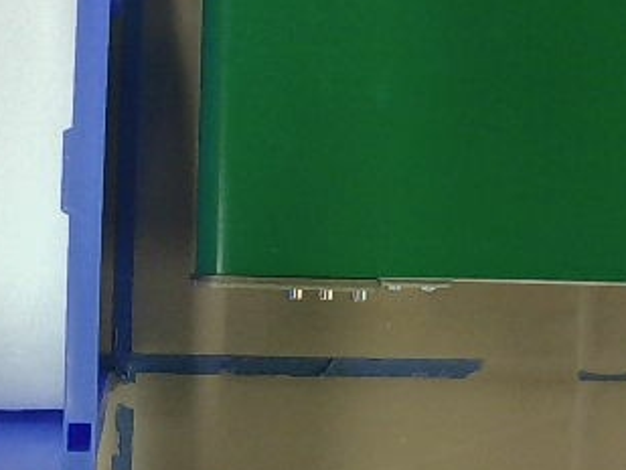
<question>If you measured straight from the spot at column 349, row 264 to the spot at column 106, row 13 with a ruler, what would you get?
A: 6.0 in
B: 3.2 in</question>
<answer>A</answer>
<question>If you measured straight from the spot at column 375, row 165 to the spot at column 624, row 221 with a ruler, what would you get?
A: 17.6 in
B: 4.5 in
C: 7.1 in
D: 11.2 in</question>
<answer>B</answer>
<question>If you measured straight from the spot at column 98, row 304 to the spot at column 171, row 252 with a ruler, what would you get?
A: 10.6 in
B: 20.6 in
C: 5.4 in
D: 2.8 in</question>
<answer>C</answer>
<question>Guess how far the spot at column 171, row 252 is from the lens.
A: 18.4 in
B: 35.2 in</question>
<answer>A</answer>
<question>Looking at this photo, what's the depth of the spot at column 349, row 264?
A: 16.3 in
B: 32.0 in
C: 4.2 in
D: 8.3 in</question>
<answer>A</answer>
<question>What is the distance between the camera and the spot at column 98, row 304?
A: 23.2 in
B: 7.3 in
C: 13.0 in
D: 4.1 in</question>
<answer>C</answer>
<question>Looking at this photo, what's the depth of the spot at column 106, row 13?
A: 13.1 in
B: 6.2 in</question>
<answer>A</answer>
